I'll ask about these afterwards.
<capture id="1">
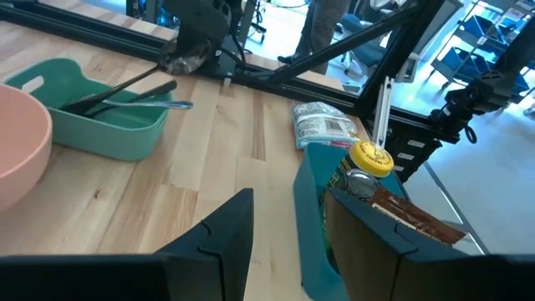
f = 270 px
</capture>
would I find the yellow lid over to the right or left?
right
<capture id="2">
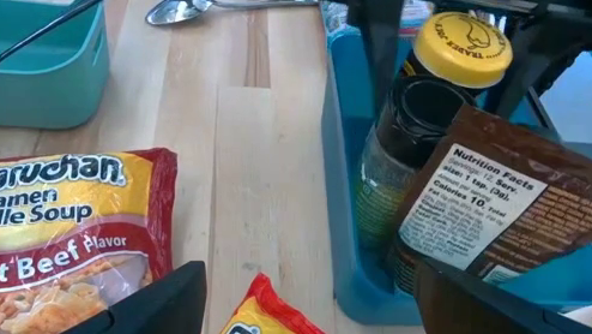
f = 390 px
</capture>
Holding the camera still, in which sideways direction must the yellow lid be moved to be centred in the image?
left
